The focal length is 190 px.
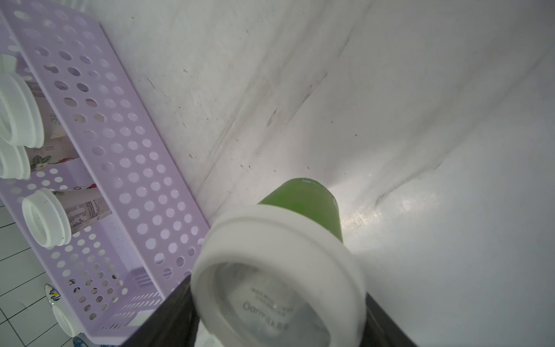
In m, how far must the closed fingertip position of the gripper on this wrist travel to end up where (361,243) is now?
0.108

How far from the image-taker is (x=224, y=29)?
0.539ft

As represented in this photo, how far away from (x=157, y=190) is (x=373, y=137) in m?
0.202

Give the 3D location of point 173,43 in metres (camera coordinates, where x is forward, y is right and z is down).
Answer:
(0.188, -0.094, -0.117)

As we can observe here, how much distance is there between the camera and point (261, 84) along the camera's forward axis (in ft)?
0.540

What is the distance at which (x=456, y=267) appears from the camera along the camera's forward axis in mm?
144

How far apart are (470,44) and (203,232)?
259mm

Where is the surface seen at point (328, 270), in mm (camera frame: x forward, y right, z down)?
(61, 18, 29)

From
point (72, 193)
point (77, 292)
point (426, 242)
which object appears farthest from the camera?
point (77, 292)

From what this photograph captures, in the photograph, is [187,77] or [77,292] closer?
[187,77]

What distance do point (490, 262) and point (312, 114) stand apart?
159 mm

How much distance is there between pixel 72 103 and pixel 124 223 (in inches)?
4.10

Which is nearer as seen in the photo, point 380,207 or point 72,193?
point 380,207

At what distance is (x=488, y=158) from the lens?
121 mm

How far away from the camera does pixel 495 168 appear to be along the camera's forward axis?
0.121 meters

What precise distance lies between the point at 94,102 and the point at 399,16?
253 millimetres

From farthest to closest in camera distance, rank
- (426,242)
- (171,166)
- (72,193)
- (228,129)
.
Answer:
(72,193)
(171,166)
(228,129)
(426,242)

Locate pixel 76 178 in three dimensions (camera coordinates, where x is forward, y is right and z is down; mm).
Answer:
(328, -328, 8)

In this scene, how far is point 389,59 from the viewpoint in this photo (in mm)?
127

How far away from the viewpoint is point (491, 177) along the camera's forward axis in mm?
123

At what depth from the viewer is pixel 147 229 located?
6.84 inches

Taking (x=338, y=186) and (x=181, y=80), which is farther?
(x=181, y=80)

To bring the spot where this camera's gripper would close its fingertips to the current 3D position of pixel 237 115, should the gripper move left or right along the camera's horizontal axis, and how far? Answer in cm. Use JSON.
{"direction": "left", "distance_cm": 3.1}

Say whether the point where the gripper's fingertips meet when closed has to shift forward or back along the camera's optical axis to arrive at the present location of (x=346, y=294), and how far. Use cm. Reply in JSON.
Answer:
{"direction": "back", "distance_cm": 3.3}

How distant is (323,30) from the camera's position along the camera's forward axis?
0.137 metres

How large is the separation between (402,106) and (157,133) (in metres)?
0.238

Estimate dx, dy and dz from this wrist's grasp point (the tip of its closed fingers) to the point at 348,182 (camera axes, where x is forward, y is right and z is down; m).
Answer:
(0.063, 0.063, -0.044)
